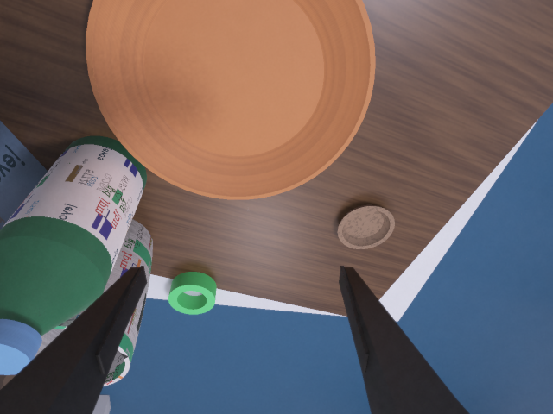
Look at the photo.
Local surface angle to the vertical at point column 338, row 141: 56 deg
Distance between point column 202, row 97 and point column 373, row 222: 20.3 centimetres
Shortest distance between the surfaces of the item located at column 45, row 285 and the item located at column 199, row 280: 10.5 centimetres
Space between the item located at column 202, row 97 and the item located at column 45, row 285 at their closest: 0.9 centimetres
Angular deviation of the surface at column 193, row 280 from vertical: 1 deg
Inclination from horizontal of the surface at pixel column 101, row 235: 90 deg
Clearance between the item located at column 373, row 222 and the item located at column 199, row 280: 14.8 centimetres
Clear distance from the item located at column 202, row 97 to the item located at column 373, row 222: 6.3 centimetres
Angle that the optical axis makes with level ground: 52 deg
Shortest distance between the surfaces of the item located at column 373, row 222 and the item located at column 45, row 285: 18.4 centimetres
